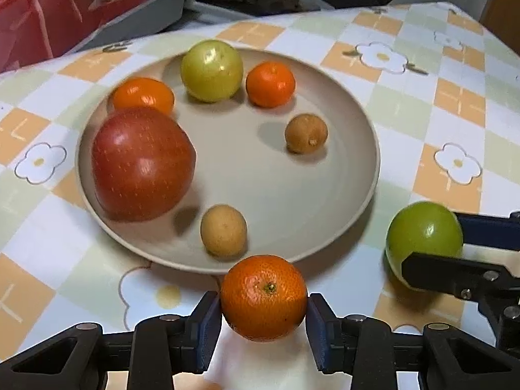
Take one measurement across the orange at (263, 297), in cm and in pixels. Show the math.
Physical span: about 3.5 cm
Edges: (263, 255), (263, 341)
Span in the image = 341 - 255 = 86 px
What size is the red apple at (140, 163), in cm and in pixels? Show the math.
Physical span: about 5.7 cm
Edges: (92, 173), (195, 152)
Span in the image = sqrt((195 - 92)^2 + (173 - 152)^2) = 105 px
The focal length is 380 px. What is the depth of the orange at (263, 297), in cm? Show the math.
Depth = focal length * physical span / span in the image = 380 * 3.5 / 86 = 15.5 cm
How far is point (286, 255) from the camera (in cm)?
20.5
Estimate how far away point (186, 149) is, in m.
0.20
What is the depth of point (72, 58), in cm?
33.0
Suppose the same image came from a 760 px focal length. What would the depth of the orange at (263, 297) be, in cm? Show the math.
Depth = focal length * physical span / span in the image = 760 * 3.5 / 86 = 30.9 cm
